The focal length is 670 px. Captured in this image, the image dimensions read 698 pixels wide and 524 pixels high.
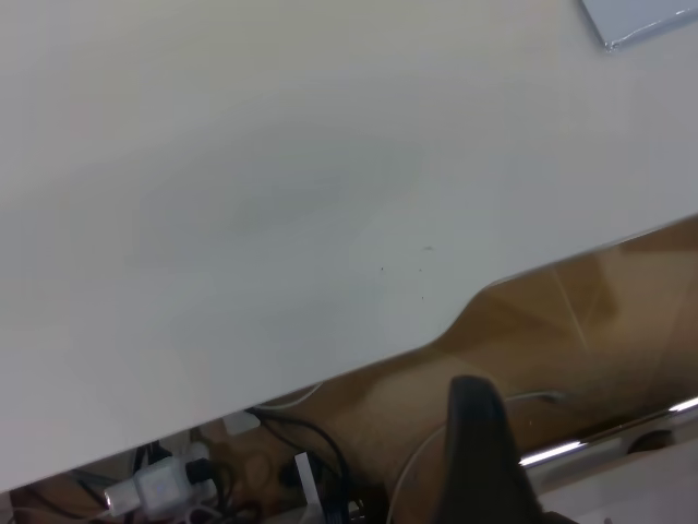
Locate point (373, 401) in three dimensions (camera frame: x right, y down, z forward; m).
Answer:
(0.033, 0.255, 1.299)

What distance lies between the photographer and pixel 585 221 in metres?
0.457

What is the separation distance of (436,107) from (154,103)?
0.200 metres

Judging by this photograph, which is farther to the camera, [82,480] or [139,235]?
[82,480]

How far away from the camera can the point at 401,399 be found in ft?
4.262

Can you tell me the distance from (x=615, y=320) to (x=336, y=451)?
602 millimetres

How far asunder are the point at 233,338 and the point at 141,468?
2.731 feet

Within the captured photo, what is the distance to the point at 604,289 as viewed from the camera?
1.333m

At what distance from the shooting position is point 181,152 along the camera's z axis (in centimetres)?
47.1

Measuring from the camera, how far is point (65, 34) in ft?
1.600

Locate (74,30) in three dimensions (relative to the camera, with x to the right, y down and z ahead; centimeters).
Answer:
(-20.4, -17.4, 48.8)

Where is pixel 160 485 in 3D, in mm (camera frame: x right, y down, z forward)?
(-334, 368, 1151)

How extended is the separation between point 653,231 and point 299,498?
97.8 cm

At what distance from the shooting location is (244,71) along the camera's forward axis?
18.93 inches

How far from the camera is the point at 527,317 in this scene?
4.345 feet

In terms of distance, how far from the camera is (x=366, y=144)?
0.469 metres

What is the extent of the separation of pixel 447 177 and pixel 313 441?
0.922 meters

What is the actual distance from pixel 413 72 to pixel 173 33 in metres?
0.175

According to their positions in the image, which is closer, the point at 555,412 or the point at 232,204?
the point at 232,204

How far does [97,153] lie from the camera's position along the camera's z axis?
0.471 meters

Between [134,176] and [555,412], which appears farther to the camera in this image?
[555,412]
